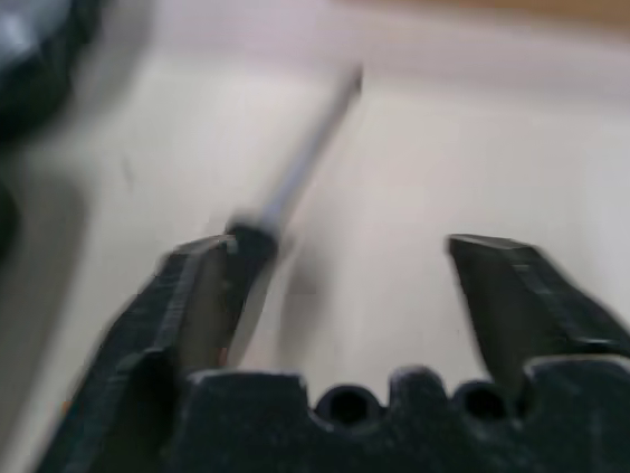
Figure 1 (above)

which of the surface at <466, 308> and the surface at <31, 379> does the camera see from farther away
The surface at <31, 379> is the farther one.
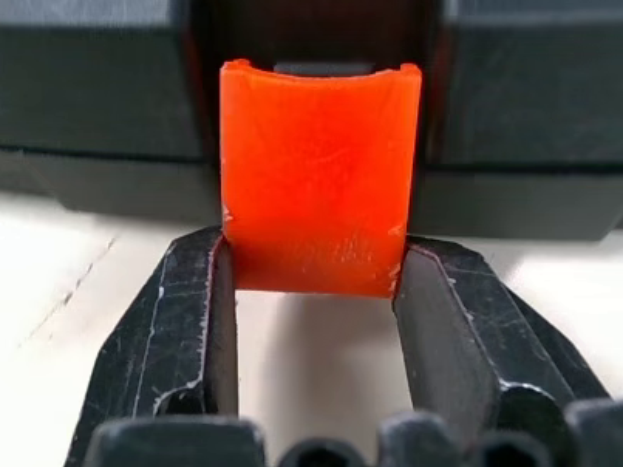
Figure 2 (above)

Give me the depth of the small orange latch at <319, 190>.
9.2 cm or so.
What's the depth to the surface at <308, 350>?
I'd estimate 11.1 cm.
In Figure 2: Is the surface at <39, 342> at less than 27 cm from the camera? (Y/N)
Y
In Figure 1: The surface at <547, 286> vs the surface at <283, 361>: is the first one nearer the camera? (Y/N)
Y
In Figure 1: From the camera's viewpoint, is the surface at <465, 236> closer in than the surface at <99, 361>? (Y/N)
N
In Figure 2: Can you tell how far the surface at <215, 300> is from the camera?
It's roughly 7.7 cm from the lens.
